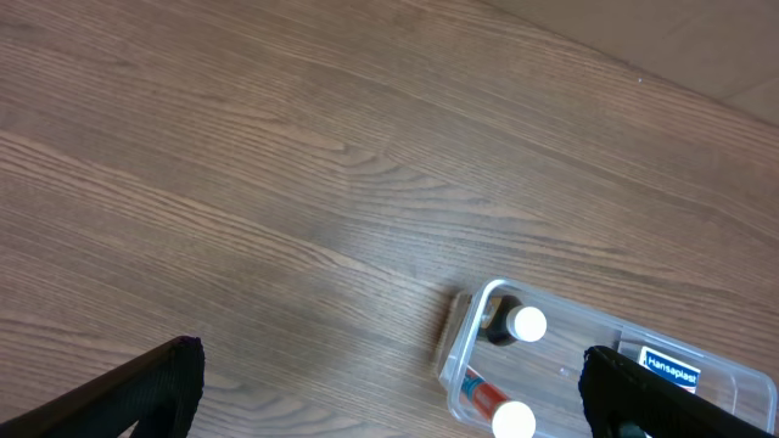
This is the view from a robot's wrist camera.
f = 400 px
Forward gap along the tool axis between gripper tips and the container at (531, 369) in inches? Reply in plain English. The axial distance from the jaws to the container is 10.4 inches.
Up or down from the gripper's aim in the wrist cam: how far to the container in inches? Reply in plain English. In the end effector frame, the vertical misalignment between the approach axis and the container is 11.2 inches down.
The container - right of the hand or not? Yes
